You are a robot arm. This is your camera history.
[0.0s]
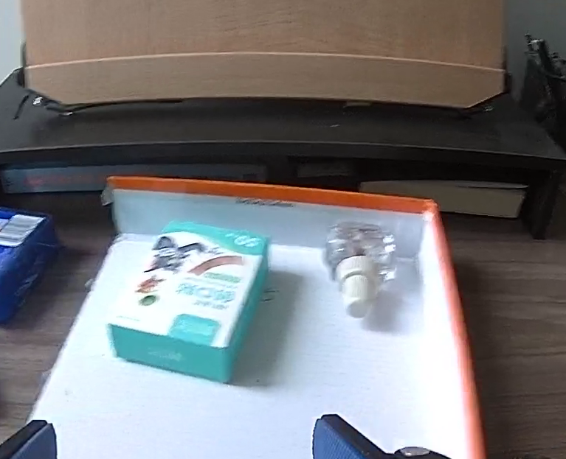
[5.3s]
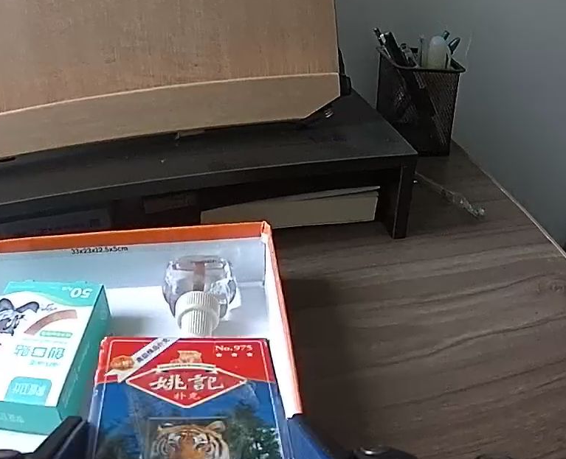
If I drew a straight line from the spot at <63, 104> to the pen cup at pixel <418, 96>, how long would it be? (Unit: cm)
34.4cm
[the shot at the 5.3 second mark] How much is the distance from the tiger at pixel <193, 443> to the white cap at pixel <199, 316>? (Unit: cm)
20.1cm
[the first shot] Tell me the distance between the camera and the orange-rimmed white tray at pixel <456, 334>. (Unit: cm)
27.7cm
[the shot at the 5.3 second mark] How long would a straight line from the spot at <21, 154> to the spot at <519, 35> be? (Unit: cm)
58.5cm
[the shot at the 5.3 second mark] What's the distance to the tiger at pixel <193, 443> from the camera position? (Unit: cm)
12.9cm
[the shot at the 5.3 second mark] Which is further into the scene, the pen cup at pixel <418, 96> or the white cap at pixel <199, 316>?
the pen cup
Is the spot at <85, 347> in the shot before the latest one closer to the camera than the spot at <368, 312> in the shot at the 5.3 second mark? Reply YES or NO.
YES
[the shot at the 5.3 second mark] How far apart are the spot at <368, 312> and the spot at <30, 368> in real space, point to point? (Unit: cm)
22.5cm
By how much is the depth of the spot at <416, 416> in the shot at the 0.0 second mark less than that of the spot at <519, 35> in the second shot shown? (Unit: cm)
33.2cm
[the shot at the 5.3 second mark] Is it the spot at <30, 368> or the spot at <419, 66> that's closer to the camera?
the spot at <30, 368>
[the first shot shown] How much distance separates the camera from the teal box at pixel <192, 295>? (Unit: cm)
31.1cm
